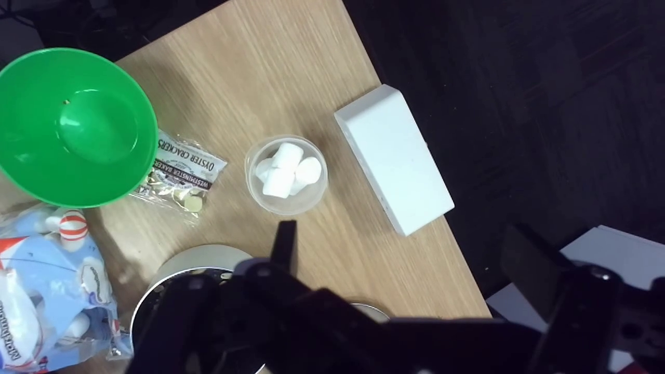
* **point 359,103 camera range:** 47 centimeters
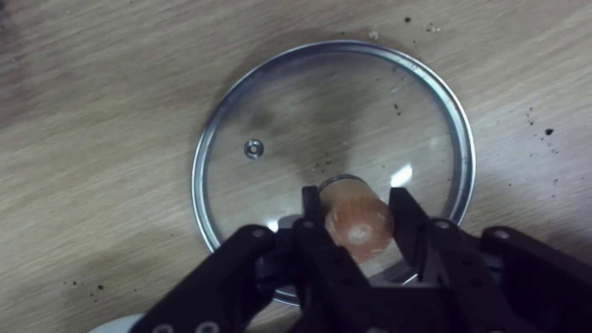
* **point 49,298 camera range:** 22 centimeters
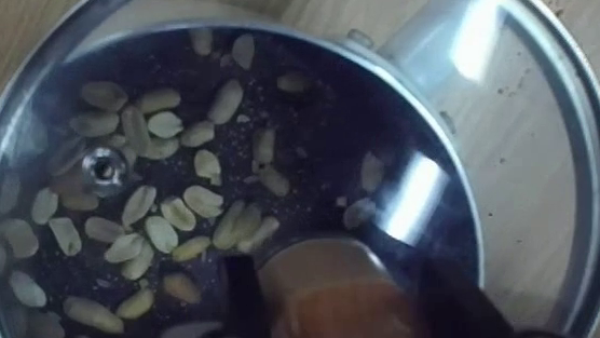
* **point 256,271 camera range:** 16 centimeters
